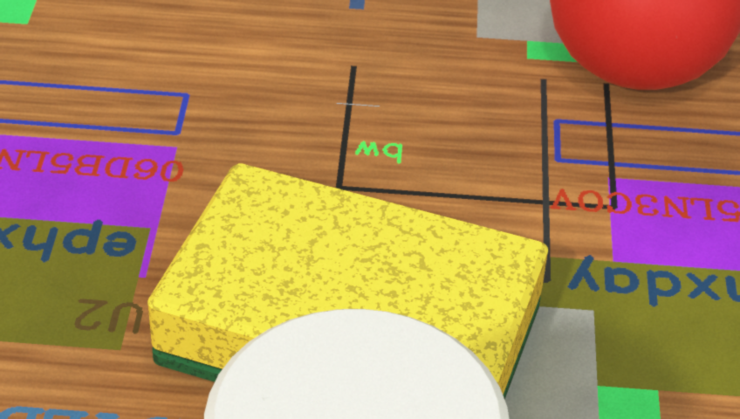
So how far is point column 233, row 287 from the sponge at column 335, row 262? About 31 mm, straight-line.
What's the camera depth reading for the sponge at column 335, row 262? Looks like 461 mm.
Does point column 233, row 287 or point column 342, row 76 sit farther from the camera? Point column 342, row 76 is deeper.
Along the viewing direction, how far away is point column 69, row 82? 562 mm or so.
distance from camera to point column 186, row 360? I'd say 460 mm.
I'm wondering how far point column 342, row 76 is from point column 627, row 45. approx 104 mm
